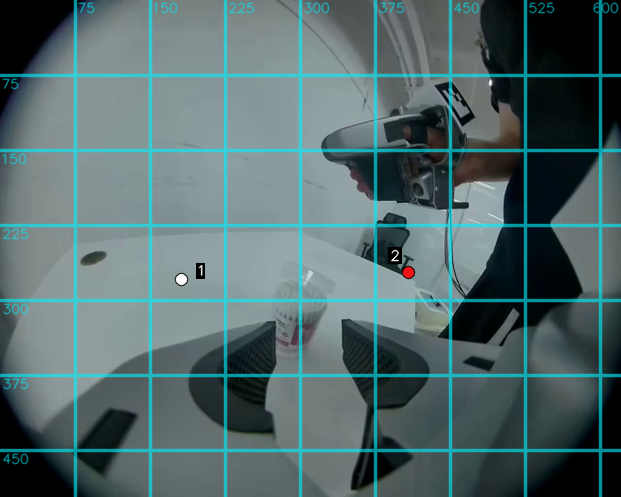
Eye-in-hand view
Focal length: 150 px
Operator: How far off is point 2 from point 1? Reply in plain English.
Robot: My estimate is 292.2 cm.
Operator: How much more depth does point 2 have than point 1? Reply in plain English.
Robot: By about 211.6 cm.
